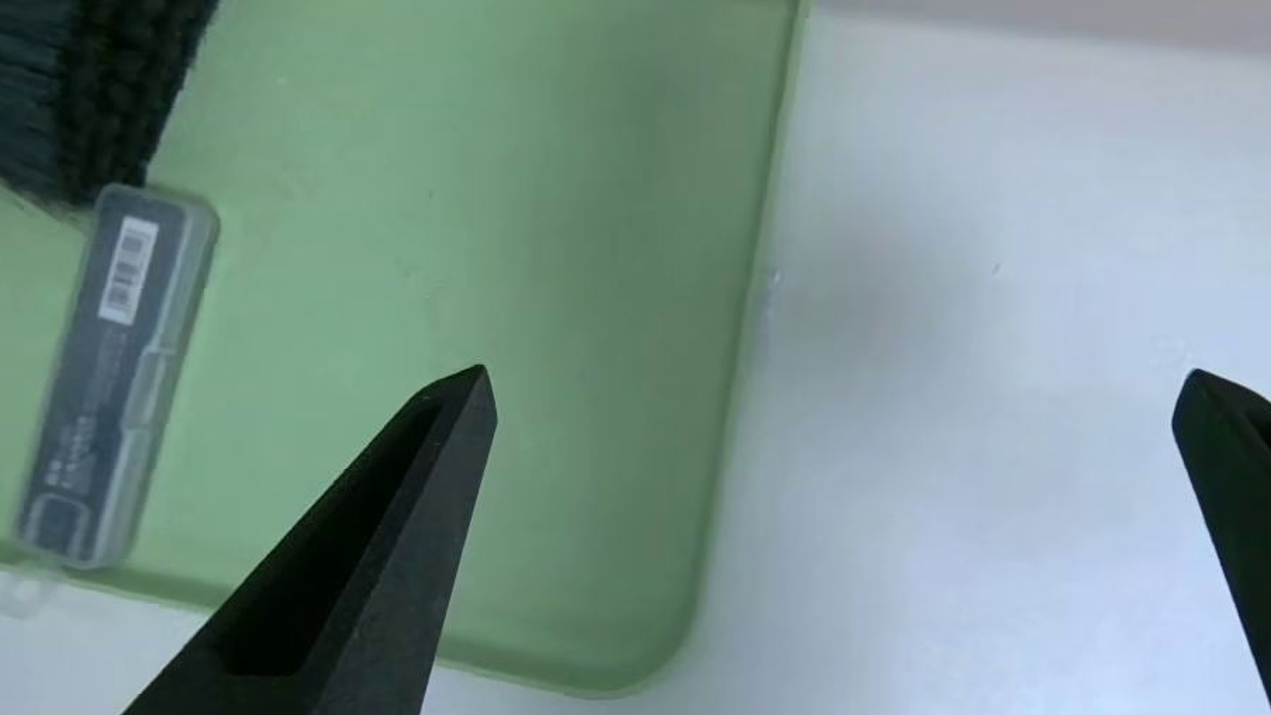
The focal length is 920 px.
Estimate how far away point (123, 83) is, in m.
0.293
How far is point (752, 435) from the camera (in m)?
0.289
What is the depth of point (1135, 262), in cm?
27.7
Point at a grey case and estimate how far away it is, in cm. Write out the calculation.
Location: (110, 379)
Endpoints: (69, 569), (164, 190)
Apparent size = sqrt((164 - 69)**2 + (569 - 190)**2) = 391 px
Actual size ~ 12.9 cm
Distance from the camera = focal length * actual size / apparent size = 920 * 12.9 / 391 = 30.4 cm
